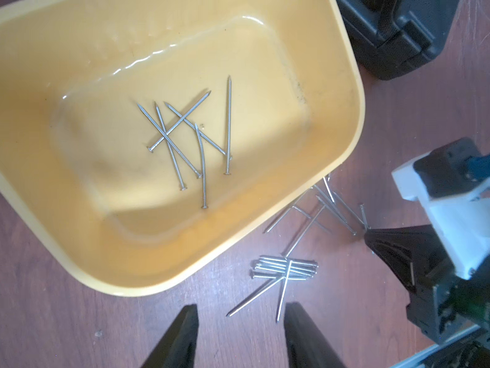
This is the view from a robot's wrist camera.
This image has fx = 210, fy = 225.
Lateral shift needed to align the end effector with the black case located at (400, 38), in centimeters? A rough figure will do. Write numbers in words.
Fifteen centimetres to the right.

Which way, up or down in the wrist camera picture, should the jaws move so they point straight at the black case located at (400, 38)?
Up.

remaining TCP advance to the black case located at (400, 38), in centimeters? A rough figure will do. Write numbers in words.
Seventeen centimetres.

